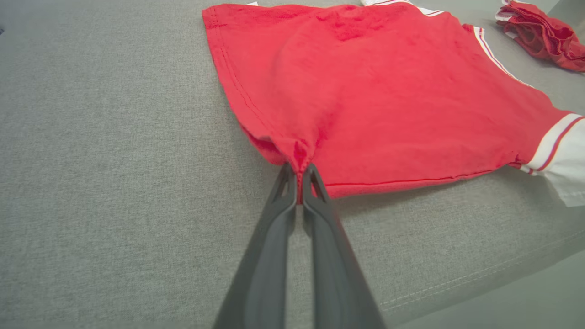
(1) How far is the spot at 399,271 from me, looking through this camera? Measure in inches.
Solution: Around 7.4 inches.
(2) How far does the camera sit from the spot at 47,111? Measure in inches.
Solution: 8.0 inches or so.
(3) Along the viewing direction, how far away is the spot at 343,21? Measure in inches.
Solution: Its depth is about 12.4 inches.
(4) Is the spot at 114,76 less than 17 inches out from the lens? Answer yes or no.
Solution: yes
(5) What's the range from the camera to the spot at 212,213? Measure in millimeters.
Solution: I'd say 178 millimeters.
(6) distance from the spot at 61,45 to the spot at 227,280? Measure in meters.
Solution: Estimated: 0.338 meters.
